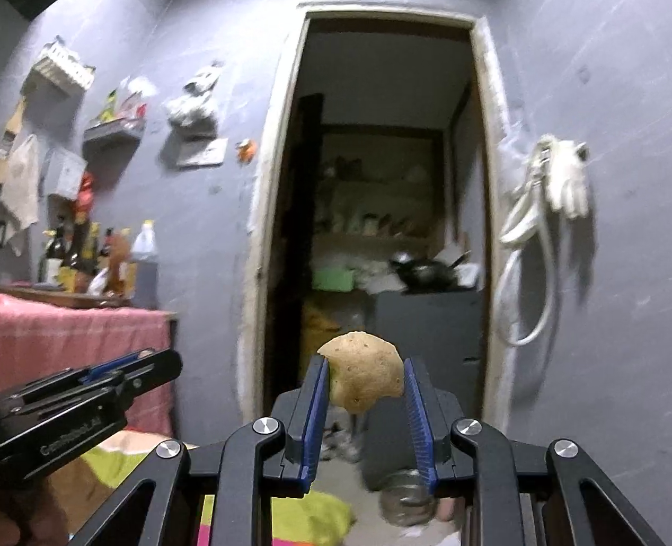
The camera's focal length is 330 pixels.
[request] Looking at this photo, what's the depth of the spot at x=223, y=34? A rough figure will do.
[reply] around 1.0 m
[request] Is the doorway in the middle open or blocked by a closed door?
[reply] It is open.
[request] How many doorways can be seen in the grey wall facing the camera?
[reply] Just one.
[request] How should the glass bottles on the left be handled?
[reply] Grip each one firmly around its body and keep it upright so it doesn't fall and break.
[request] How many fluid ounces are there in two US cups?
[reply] Two US cups equal 16 US fluid ounces.
